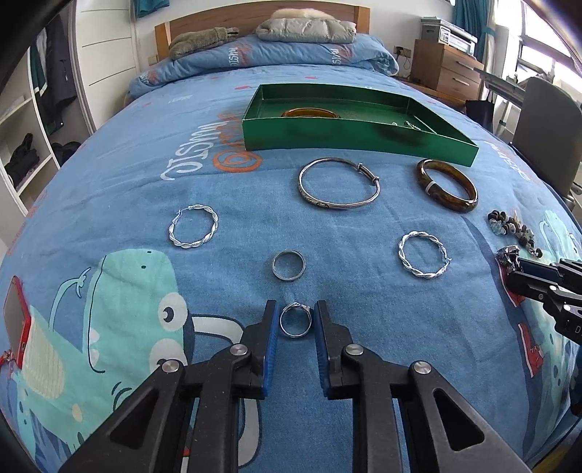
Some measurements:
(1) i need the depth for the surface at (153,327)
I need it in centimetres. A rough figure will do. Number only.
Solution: 11
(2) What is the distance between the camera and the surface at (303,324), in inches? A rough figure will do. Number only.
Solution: 5
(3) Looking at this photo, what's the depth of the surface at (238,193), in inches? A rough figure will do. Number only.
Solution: 7
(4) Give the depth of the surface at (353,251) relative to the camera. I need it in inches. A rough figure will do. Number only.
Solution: 6
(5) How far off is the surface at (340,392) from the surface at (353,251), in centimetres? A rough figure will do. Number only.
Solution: 9
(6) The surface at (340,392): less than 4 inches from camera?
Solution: yes
